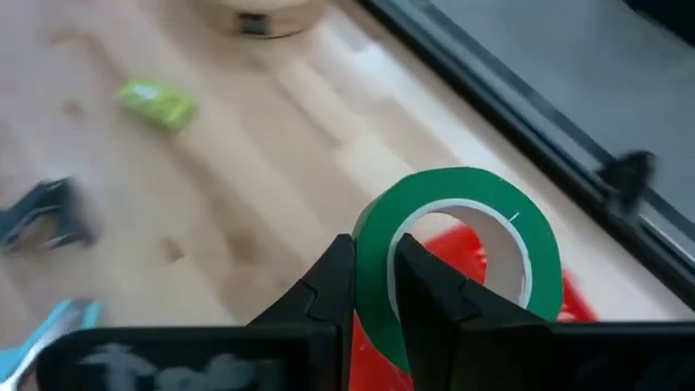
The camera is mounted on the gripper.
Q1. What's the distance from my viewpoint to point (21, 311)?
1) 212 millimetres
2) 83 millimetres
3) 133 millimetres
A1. 1

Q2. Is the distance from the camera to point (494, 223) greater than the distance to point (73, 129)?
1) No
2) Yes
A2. 1

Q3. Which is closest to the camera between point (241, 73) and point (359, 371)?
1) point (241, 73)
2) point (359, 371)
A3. 2

